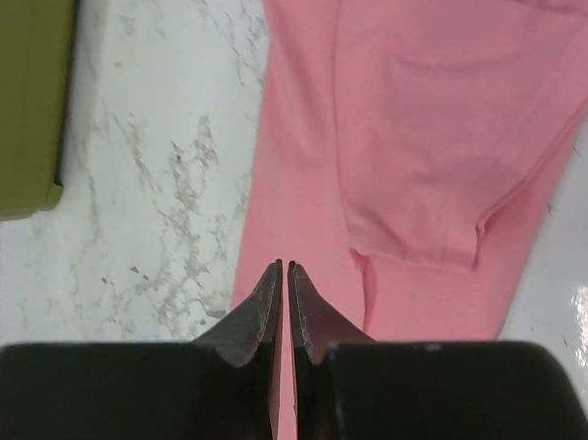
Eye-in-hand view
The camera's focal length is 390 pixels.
What's the camera's distance to point (x=222, y=72)?
=> roughly 346 millimeters
From this vantage point, how far off is point (x=572, y=91)?
=> roughly 214 millimeters
Looking at this photo, what's the depth of point (x=232, y=378)?
=> roughly 43 millimeters
distance from camera to point (x=539, y=143)?
=> roughly 224 millimeters
